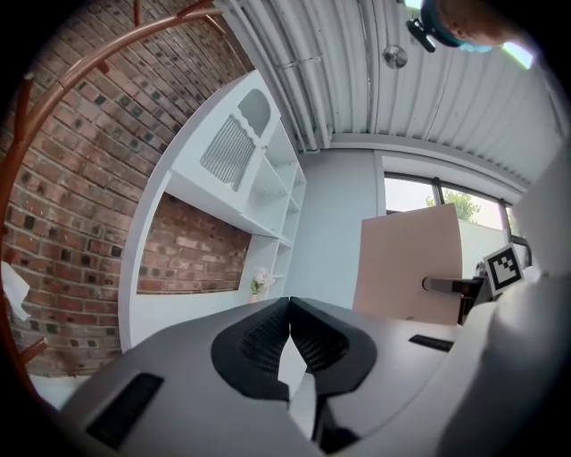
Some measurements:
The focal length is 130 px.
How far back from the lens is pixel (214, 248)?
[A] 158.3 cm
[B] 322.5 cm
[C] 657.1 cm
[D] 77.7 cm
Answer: [D] 77.7 cm
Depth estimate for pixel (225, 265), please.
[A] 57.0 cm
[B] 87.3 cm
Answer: [B] 87.3 cm
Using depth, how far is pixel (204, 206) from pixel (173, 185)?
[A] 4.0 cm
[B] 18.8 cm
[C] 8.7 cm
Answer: [B] 18.8 cm
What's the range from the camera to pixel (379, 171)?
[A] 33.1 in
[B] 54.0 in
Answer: [B] 54.0 in
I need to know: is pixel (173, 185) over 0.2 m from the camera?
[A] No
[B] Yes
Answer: [B] Yes
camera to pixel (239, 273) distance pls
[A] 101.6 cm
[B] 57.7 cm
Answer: [A] 101.6 cm
